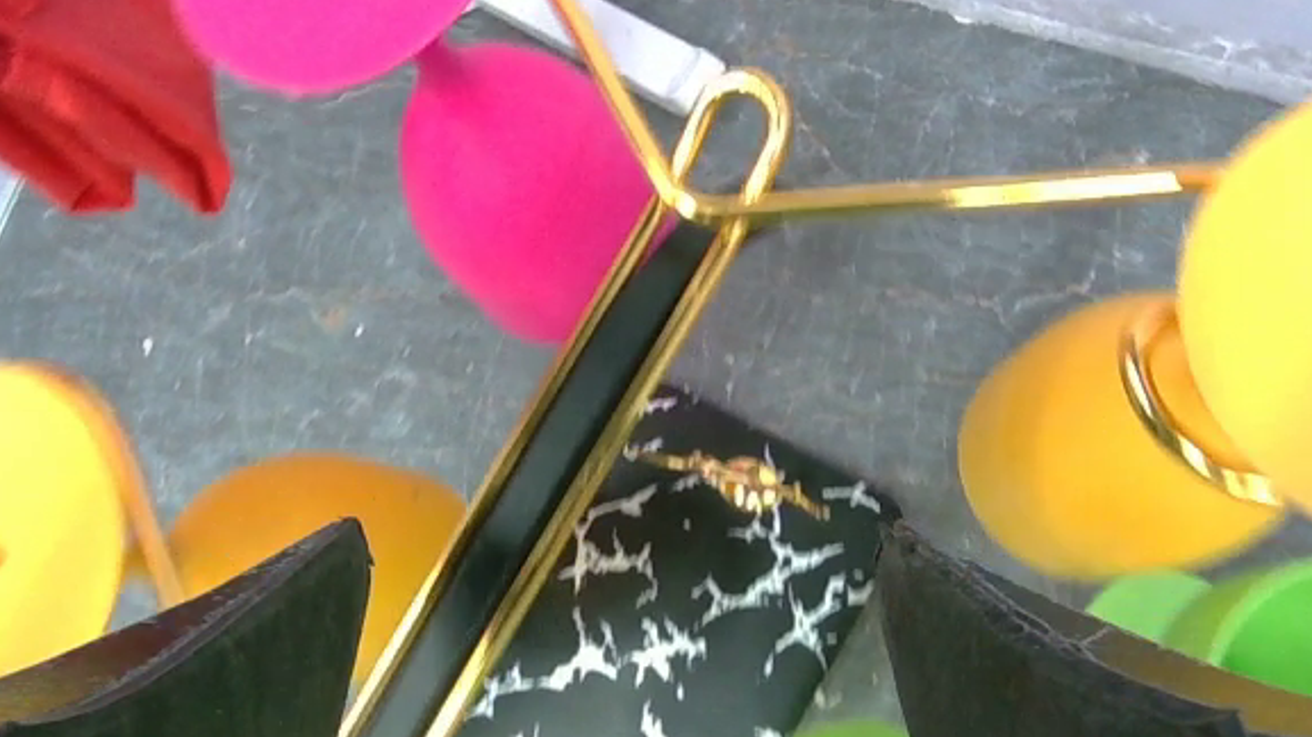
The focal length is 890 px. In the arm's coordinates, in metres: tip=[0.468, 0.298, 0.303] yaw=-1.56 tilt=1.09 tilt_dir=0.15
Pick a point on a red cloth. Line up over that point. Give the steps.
Red cloth: at (46, 51)
Going straight down, the gripper lands at: (765, 594)
Offset right in the picture: about -0.179 m
Offset up in the picture: about 0.148 m
Picture right, in the arm's axes = (cos(yaw), sin(yaw)) = (cos(-1.56), sin(-1.56)) = (0.011, -1.000)
Picture up, in the arm's axes = (-sin(yaw), cos(yaw)) = (1.000, 0.011)
Move = offset right * picture right + offset up * picture up = -0.179 * (0.011, -1.000) + 0.148 * (1.000, 0.011) = (0.146, 0.181) m
Goal = tip + move = (0.468, 0.298) + (0.146, 0.181) = (0.614, 0.479) m
Length of the move = sqrt(0.146^2 + 0.181^2) = 0.233 m
Lined up before moving (within 0.02 m)? 0.233 >= 0.02, so no
